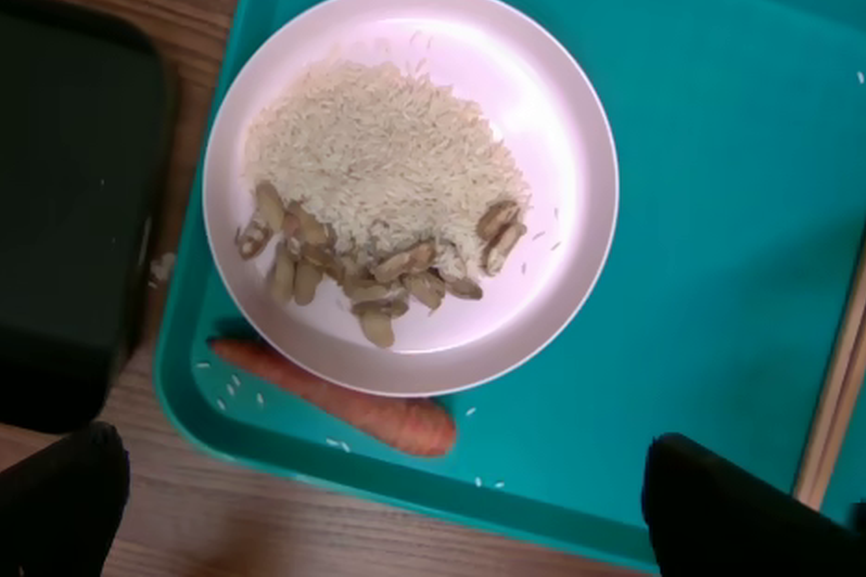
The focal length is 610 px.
Input: How far should the end effector advance along its axis to be level with the teal tray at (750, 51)? (Unit: inches) A rough figure will do.
Output: 9 inches
Input: what correction lines the end effector up with the teal tray? horizontal and vertical
(Unit: inches) A rough figure will do.
Output: 7 inches right, 1 inch up
Input: What's the spacing between the jaw tips and the white plate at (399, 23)? (Unit: inches) A rough figure will do.
Output: 9 inches
Input: Along the direction of approach, how far does the carrot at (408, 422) lie ahead of the tips? (Unit: inches) A rough figure will do.
Output: 6 inches
Input: From the wrist camera view, is the carrot on the gripper's left side? True or false?
Output: false
